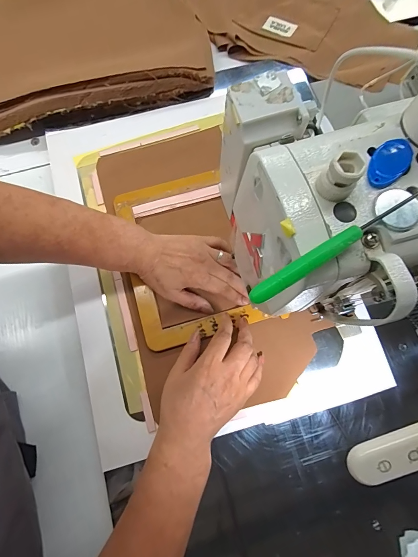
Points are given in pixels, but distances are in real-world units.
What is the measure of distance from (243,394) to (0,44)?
2.539ft

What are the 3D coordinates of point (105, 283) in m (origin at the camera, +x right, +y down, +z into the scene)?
(-0.147, 0.007, 0.416)

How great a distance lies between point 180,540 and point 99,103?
587 mm

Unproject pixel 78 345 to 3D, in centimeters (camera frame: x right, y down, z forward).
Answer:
(-18.4, 9.5, 41.5)

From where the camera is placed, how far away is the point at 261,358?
0.39 meters

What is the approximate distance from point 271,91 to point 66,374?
407mm

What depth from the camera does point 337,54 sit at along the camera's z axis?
55.4 centimetres

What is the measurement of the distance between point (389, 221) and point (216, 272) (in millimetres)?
240

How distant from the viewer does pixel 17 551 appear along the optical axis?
0.21m

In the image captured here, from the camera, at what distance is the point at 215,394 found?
320 millimetres

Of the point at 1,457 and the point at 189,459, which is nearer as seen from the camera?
the point at 1,457

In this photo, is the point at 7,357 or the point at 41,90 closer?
the point at 7,357

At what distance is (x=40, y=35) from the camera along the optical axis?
0.57m

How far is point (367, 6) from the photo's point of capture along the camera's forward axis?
1.842ft

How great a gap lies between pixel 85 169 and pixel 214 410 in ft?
1.30

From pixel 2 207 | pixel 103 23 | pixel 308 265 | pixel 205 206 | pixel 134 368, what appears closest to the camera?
pixel 308 265

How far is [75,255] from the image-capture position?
33.0 centimetres

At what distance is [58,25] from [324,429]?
2.721ft

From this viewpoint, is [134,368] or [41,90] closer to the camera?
[134,368]

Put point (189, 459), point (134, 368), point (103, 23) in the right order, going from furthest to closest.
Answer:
point (103, 23)
point (134, 368)
point (189, 459)

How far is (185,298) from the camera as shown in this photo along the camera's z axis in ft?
1.27

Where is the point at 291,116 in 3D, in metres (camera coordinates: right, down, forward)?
(0.054, -0.107, 0.195)

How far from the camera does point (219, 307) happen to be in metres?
0.41
